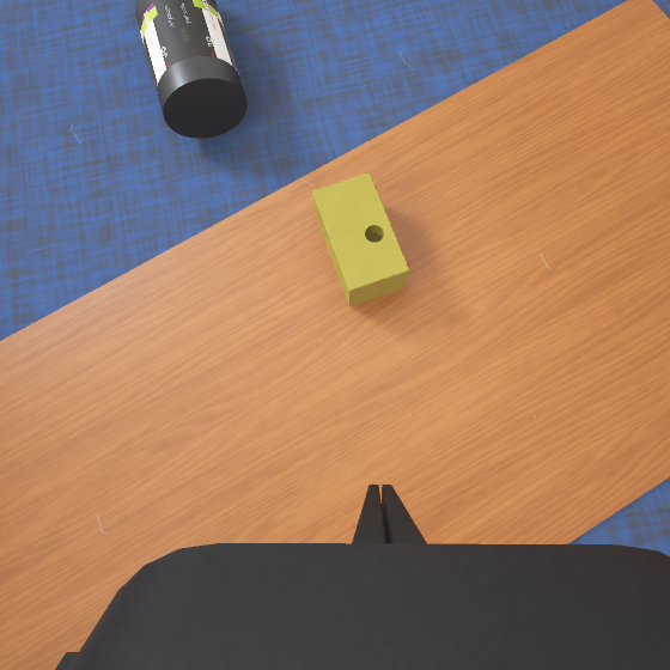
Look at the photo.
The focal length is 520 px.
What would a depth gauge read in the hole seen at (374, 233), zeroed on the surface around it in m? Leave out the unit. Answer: 0.01
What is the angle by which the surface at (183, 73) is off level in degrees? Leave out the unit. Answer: 10
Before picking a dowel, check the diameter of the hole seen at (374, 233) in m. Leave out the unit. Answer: 0.01
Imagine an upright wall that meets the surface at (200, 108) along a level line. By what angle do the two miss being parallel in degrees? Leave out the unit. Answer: 0
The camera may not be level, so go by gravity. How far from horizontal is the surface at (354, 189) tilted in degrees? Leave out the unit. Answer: 0
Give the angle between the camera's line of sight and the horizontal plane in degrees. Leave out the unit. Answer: 76
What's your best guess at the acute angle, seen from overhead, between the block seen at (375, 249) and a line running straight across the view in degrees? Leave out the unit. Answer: 71
